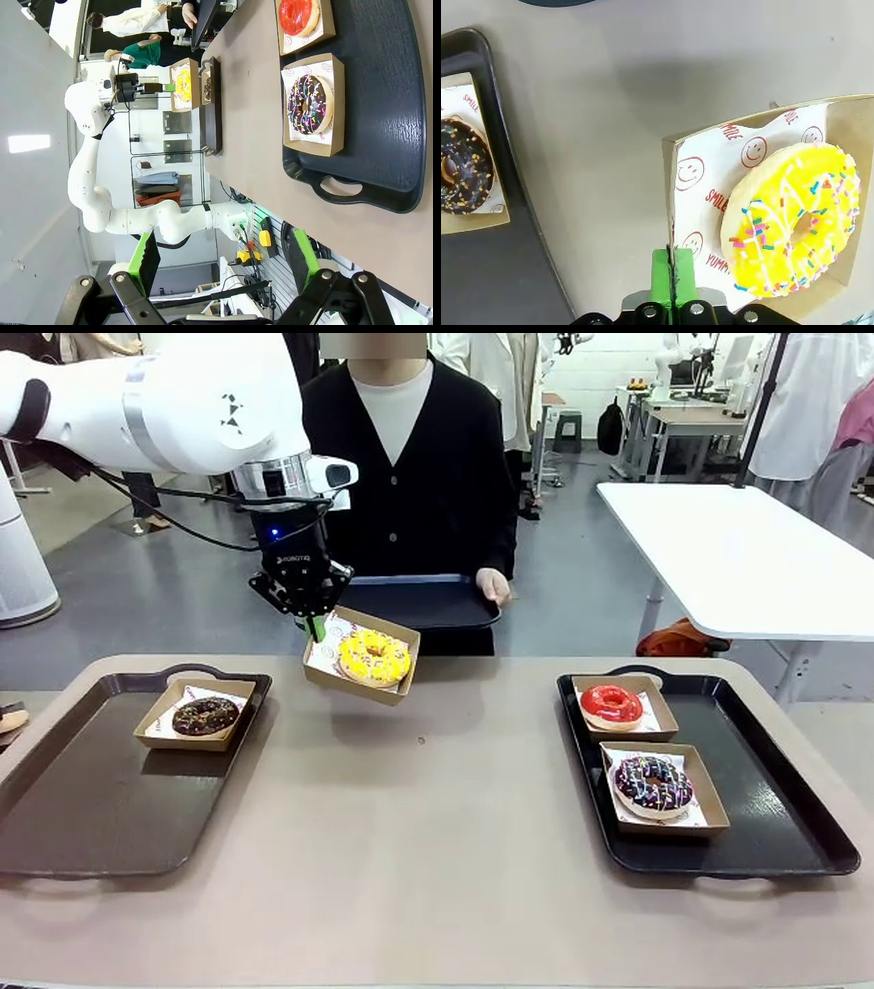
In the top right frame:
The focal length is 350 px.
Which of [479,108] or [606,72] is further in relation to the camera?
[606,72]

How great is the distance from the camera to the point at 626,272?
381mm

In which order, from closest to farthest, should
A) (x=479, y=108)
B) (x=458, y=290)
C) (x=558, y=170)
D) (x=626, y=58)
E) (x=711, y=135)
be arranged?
(x=711, y=135), (x=479, y=108), (x=626, y=58), (x=558, y=170), (x=458, y=290)

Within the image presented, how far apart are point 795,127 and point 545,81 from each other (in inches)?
9.17

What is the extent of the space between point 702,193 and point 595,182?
0.21 metres

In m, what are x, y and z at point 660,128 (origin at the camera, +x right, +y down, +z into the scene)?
(0.003, -0.033, 0.335)

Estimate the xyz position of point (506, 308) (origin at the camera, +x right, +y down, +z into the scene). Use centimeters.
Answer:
(-19.0, 18.1, 38.2)

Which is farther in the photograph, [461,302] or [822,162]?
[461,302]

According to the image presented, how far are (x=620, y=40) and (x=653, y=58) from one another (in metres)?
0.04

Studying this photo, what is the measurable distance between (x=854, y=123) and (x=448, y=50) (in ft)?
1.12

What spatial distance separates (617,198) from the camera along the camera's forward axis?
1.156ft

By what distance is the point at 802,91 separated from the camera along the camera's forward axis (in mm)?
336

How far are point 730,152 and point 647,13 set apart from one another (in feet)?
0.66

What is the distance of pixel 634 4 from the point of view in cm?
29.6

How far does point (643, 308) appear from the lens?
107mm

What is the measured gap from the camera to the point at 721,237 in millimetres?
162

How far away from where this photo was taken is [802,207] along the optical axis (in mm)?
165

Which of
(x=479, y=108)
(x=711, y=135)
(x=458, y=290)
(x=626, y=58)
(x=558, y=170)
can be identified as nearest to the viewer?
(x=711, y=135)

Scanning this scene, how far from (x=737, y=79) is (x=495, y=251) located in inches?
12.49

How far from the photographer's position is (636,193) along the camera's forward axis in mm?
353

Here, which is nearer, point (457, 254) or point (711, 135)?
point (711, 135)

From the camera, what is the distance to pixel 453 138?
0.28 meters

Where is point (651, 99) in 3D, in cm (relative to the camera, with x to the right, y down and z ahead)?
(-0.6, -5.9, 32.5)
